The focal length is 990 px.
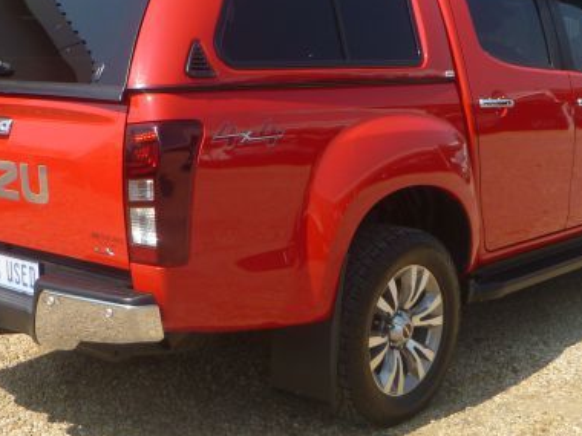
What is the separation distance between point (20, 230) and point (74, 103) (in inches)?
21.8

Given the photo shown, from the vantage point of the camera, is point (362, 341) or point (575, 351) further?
point (575, 351)

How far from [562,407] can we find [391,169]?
4.43 ft

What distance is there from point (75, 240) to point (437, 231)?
67.7 inches

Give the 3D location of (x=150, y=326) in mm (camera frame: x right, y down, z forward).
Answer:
(-444, 343, 3119)

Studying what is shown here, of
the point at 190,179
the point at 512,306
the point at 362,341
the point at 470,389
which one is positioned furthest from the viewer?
the point at 512,306

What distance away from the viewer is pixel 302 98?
350 centimetres

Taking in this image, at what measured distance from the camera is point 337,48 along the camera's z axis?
3766 millimetres

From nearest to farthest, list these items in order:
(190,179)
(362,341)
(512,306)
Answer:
1. (190,179)
2. (362,341)
3. (512,306)

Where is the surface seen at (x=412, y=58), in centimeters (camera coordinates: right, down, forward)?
(50, -66, 409)

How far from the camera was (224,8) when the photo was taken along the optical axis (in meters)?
3.36

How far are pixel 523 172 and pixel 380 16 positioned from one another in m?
1.13

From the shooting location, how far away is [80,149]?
323cm

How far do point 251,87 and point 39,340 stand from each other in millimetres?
1115

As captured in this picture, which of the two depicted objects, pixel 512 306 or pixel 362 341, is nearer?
pixel 362 341

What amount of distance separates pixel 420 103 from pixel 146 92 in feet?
4.47

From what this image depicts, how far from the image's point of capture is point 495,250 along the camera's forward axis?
458 centimetres

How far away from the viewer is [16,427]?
13.3 ft

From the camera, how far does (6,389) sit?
4450 mm

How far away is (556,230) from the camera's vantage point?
16.4 ft

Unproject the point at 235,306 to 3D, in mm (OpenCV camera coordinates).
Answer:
(-189, 298, 3327)

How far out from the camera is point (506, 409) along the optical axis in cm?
423

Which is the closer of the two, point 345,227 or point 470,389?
point 345,227
